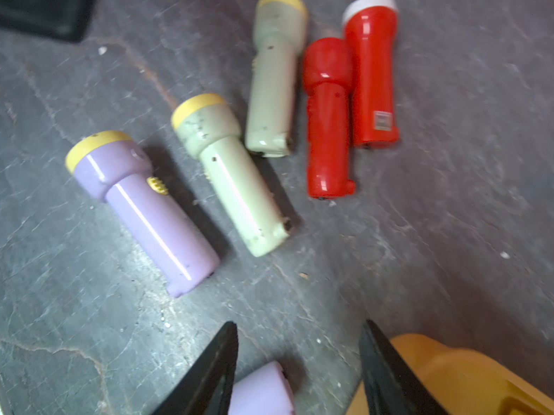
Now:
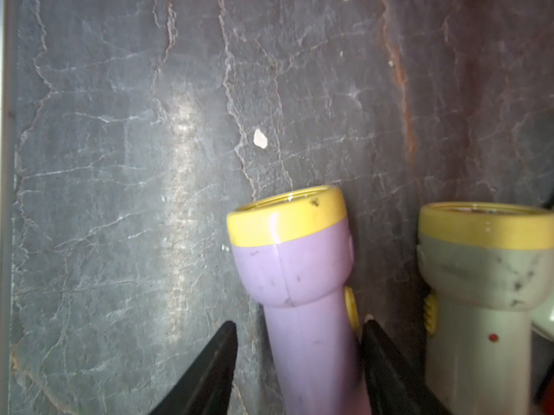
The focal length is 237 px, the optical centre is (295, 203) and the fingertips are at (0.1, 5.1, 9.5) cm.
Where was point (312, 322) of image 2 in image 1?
[125, 190]
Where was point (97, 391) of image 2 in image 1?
[50, 326]
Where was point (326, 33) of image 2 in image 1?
[99, 74]
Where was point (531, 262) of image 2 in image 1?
[198, 115]
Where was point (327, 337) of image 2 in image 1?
[137, 195]
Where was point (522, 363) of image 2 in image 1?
[227, 163]
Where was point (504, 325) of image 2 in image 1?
[214, 150]
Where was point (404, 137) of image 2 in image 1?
[167, 102]
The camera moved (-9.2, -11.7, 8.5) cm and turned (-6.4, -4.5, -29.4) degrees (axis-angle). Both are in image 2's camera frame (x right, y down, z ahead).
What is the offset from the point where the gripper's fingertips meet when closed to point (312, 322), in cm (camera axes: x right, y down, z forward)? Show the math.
In image 1: (125, 190)
Lens distortion: small
With the camera's turn undone = (125, 190) rotated by (6.4, 4.5, 29.4) degrees = (180, 89)
Parallax in y = 89 - 322 = -233 px
Pixels from centre = 89 - 203 = -114 px
Depth = (focal length · move down - pixels from centre · move ahead) / parallax = (237 · (-11.7) - (-114) · 8.5) / (-233) = (-2772.9 - (-969)) / (-233) = -1803.9 / (-233) = 7.7 cm
Right of the camera ≈ 0.6 cm
Down from the camera ≈ 3.6 cm
Offset = (right, down, depth) - fingertips = (0.6, 3.6, 7.7) - (0.1, 5.1, 9.5) = (0.5, -1.5, -1.8) cm
Would the fingertips close on that exact spot? no
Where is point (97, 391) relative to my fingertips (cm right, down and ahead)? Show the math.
In image 1: (50, 326)
Lens distortion: small
With the camera's turn undone = (50, 326) rotated by (6.4, 4.5, 29.4) degrees = (71, 171)
Parallax in y = 171 - 391 = -220 px
Pixels from centre = 171 - 203 = -32 px
Depth = (focal length · move down - pixels from centre · move ahead) / parallax = (237 · (-11.7) - (-32) · 8.5) / (-220) = (-2772.9 - (-272)) / (-220) = -2500.9 / (-220) = 11.4 cm
Right of the camera ≈ -9.5 cm
Down from the camera ≈ 8.5 cm
Offset = (right, down, depth) - fingertips = (-9.5, 8.5, 11.4) - (0.1, 5.1, 9.5) = (-9.6, 3.4, 1.9) cm
Would the fingertips close on that exact spot? no
